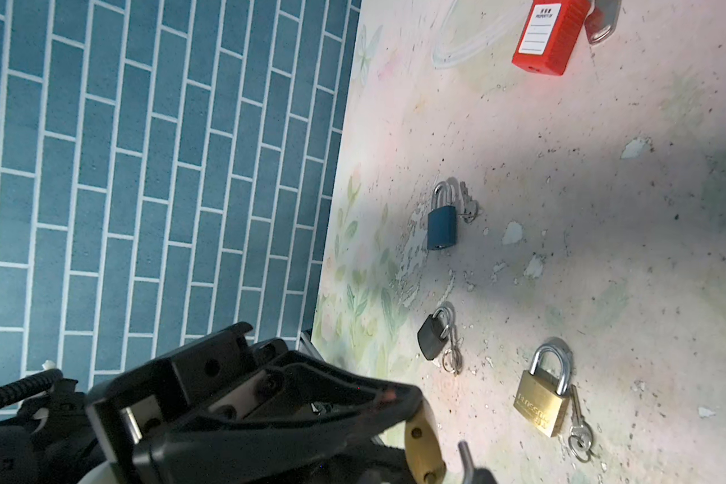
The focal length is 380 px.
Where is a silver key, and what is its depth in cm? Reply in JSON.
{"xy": [580, 437], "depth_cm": 23.2}
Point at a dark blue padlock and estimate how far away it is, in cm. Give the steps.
Position in the image: (442, 215)
Opposite edges: (441, 249), (443, 181)
Apparent span = √((443 − 441)² + (249 − 181)²) = 68 px
True span ≈ 6.9 cm
Depth = focal length × true span / apparent span = 380 × 6.9 / 68 = 38.6 cm
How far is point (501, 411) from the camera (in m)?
0.291
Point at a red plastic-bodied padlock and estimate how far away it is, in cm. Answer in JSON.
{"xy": [562, 7], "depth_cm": 25.3}
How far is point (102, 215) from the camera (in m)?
0.596
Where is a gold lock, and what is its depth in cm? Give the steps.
Position in the image: (543, 398)
Opposite edges: (521, 376), (567, 392)
Apparent span = √((567 − 521)² + (392 − 376)²) = 49 px
True span ≈ 3.1 cm
Depth = focal length × true span / apparent span = 380 × 3.1 / 49 = 24.0 cm
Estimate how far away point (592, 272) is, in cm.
23.8
